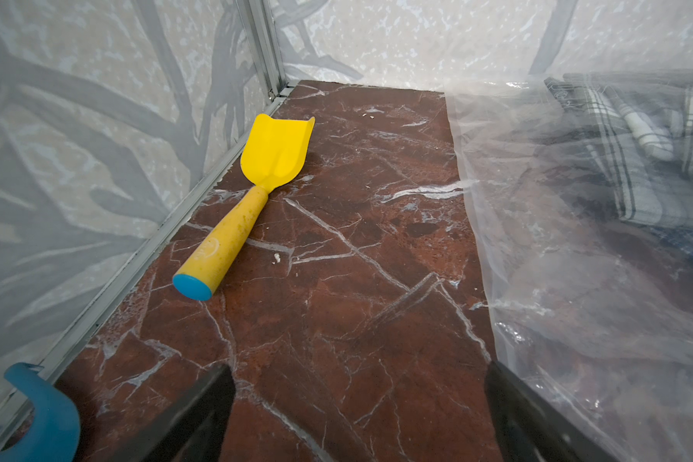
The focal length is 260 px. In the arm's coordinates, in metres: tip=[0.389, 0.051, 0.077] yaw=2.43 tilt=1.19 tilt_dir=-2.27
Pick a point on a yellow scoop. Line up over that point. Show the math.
Yellow scoop: at (271, 159)
Going straight down, the gripper lands at: (362, 407)
Offset right in the image ≈ -0.088 m
Offset up in the image ≈ 0.191 m
Image right, in the arm's axes = (cos(yaw), sin(yaw)) = (cos(2.43), sin(2.43)) = (-0.757, 0.653)
Image up, in the arm's axes = (-sin(yaw), cos(yaw)) = (-0.653, -0.757)
Move = offset right × image right + offset up × image up = -0.088 × (-0.757, 0.653) + 0.191 × (-0.653, -0.757) = (-0.058, -0.202) m
Goal = tip + move = (0.389, 0.051) + (-0.058, -0.202) = (0.331, -0.151) m
Length of the move = √((-0.058)² + (-0.202)²) = 0.210 m
Lined up already (within 0.02 m)? 0.210 ≥ 0.02, so no
